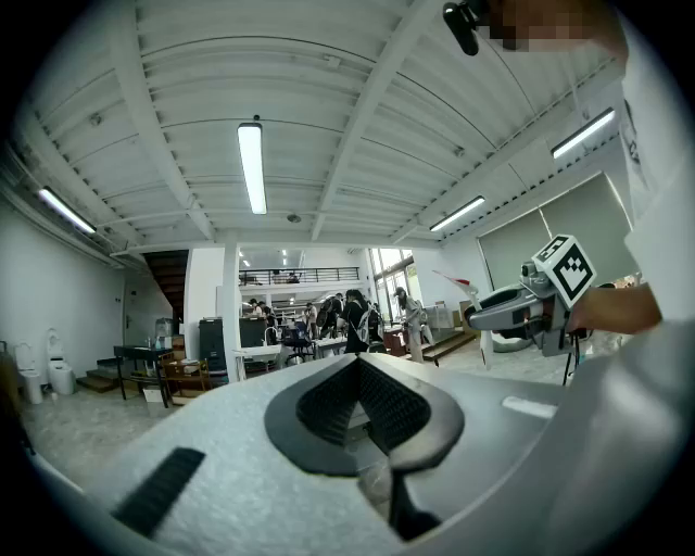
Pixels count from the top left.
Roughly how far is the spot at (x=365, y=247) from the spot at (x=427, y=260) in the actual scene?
261 centimeters
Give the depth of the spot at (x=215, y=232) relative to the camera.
246 centimeters
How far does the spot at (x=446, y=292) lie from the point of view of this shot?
463 centimeters
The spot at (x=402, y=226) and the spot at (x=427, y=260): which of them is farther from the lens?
The spot at (x=427, y=260)
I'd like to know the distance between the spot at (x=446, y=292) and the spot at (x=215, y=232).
598 centimeters
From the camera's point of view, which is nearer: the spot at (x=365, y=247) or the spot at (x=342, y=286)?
The spot at (x=365, y=247)
